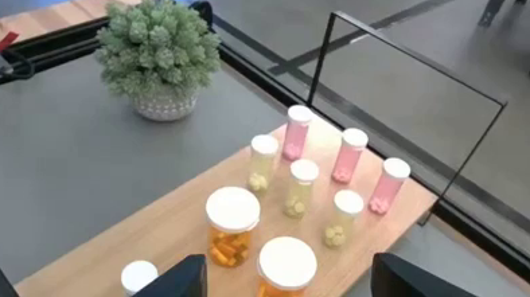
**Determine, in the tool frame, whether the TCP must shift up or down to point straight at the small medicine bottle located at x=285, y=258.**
Down.

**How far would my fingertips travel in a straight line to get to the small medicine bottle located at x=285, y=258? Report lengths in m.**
0.231m.

